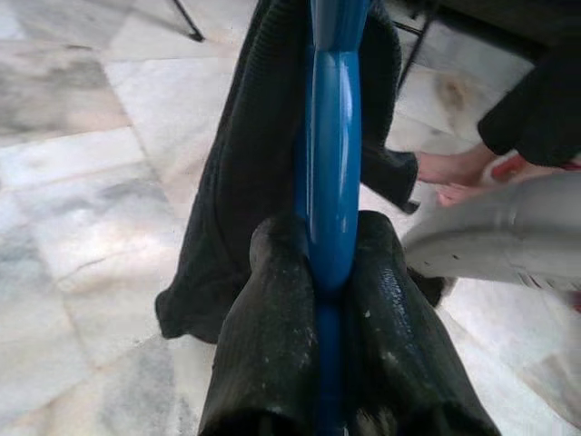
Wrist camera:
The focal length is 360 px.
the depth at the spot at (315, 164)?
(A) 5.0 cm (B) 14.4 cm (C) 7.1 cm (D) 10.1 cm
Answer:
C
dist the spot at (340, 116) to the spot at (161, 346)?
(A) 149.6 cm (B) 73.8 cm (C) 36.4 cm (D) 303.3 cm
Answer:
B
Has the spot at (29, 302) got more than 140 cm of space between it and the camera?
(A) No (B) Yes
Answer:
A
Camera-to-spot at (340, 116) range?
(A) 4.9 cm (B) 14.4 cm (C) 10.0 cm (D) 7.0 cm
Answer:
D
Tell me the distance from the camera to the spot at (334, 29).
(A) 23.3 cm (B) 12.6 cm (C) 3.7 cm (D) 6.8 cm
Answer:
D
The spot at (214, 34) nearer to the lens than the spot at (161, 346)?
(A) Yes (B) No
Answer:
B
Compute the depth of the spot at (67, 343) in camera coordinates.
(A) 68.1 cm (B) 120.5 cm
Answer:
A
